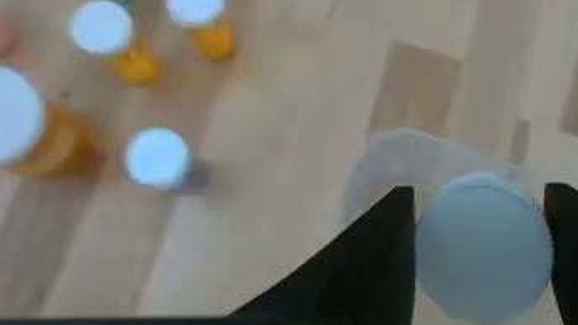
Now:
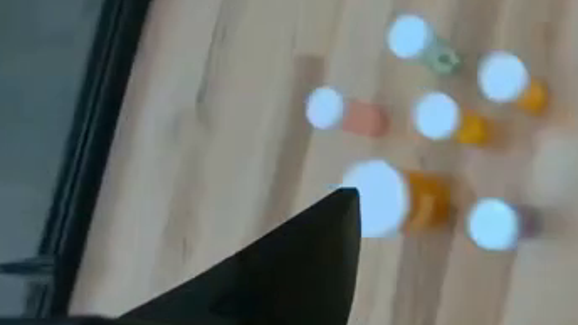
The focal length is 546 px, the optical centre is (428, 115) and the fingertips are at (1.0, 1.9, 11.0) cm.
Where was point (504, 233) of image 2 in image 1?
[173, 167]
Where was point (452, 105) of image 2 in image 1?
[126, 17]
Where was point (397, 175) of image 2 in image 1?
[31, 88]
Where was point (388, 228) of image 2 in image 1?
[4, 155]
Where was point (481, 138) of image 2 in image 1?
[149, 77]
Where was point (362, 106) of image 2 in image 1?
out of view
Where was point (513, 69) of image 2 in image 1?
out of view
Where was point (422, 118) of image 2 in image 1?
[79, 28]
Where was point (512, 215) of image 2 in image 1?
[184, 151]
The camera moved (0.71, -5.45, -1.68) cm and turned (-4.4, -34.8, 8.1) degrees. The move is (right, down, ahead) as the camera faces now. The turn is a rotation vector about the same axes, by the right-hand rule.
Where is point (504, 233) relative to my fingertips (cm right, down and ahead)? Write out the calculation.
Match in image 1: (173, 167)
Lens distortion: small
Without the rotation = (173, 167) rotated by (4.4, 34.8, -8.1) degrees = (527, 131)
Shift in y = 131 - 233 = -102 px
Pixels from centre = 131 - 115 = 16 px
Depth = (focal length × move down - pixels from centre × move ahead) / shift = (546 × (-5.45) - 16 × (-1.68)) / (-102) = (-2975.7 - (-26.88)) / (-102) = -2948.82 / (-102) = 28.9 cm
Right of the camera = (x - centre x) × depth / focal length = (504 - 428) × 28.9 / 546 = 4.0 cm
Down from the camera = (y - centre y) × depth / focal length = (233 - 115) × 28.9 / 546 = 6.2 cm
From the fingertips = (right, down, depth) - fingertips = (4.0, 6.2, 28.9) - (1.0, 1.9, 11.0) = (3.0, 4.3, 17.9) cm
If I closed now, would that point be between the fingertips? no
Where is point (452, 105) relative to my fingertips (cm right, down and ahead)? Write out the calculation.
Match in image 1: (126, 17)
Lens distortion: small
Without the rotation = (126, 17) rotated by (4.4, 34.8, -8.1) degrees = (470, 4)
Shift in y = 4 - 105 = -101 px
Pixels from centre = 4 - 115 = -111 px
Depth = (focal length × move down - pixels from centre × move ahead) / shift = (546 × (-5.45) - (-111) × (-1.68)) / (-101) = (-2975.7 - 186.48) / (-101) = -3162.18 / (-101) = 31.3 cm
Right of the camera = (x - centre x) × depth / focal length = (452 - 428) × 31.3 / 546 = 1.4 cm
Down from the camera = (y - centre y) × depth / focal length = (105 - 115) × 31.3 / 546 = -0.6 cm
From the fingertips = (right, down, depth) - fingertips = (1.4, -0.6, 31.3) - (1.0, 1.9, 11.0) = (0.4, -2.5, 20.3) cm
If I closed now, would that point be between the fingertips? no
